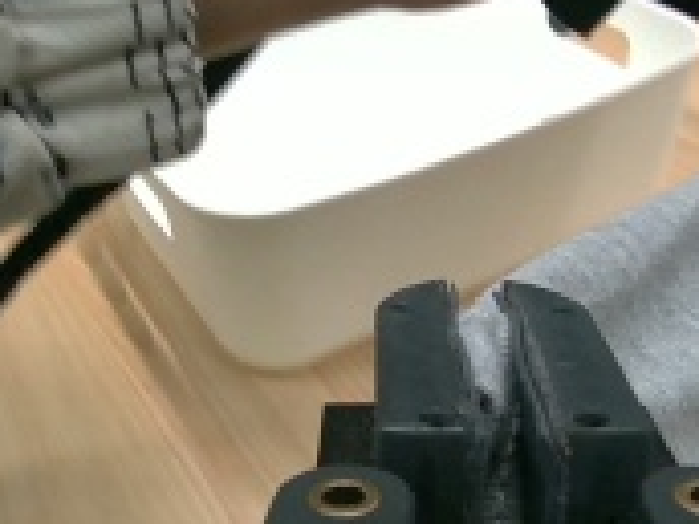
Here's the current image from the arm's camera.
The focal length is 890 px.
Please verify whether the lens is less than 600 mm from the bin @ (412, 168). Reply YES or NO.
YES
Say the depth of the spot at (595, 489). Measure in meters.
About 0.077 m
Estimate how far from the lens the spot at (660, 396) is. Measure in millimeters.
About 138 mm
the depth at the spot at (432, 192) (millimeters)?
About 367 mm
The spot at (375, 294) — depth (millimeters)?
About 393 mm
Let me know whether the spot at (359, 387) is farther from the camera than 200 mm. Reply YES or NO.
YES
